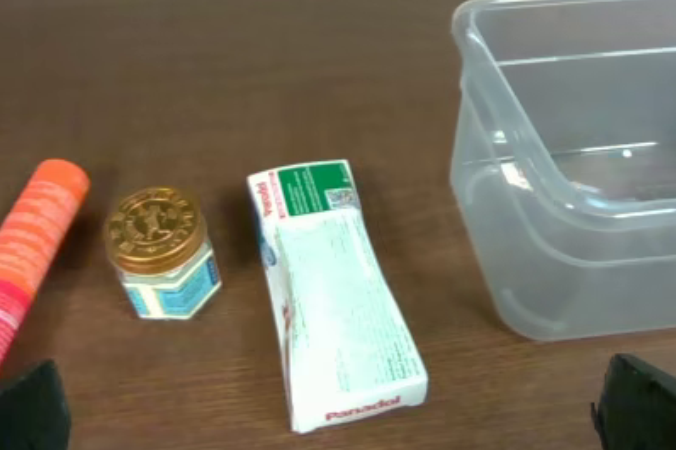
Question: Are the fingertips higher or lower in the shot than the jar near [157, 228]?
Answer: The fingertips are lower in the shot.

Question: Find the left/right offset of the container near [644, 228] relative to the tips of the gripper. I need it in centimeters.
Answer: Just about 9.7 centimeters right.

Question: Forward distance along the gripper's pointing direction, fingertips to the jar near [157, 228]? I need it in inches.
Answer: Looks like 4.9 inches.

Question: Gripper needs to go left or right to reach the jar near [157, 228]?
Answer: Left!

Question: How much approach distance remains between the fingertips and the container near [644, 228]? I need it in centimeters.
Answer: It's 8.0 centimeters.

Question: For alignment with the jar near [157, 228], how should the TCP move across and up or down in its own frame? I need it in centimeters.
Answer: You'd move 7.3 centimeters left and 3.9 centimeters down.

